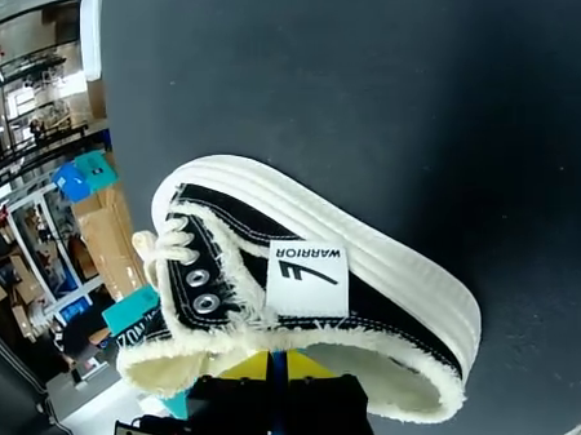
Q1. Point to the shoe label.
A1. x=305, y=278

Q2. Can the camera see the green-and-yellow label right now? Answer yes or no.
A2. No.

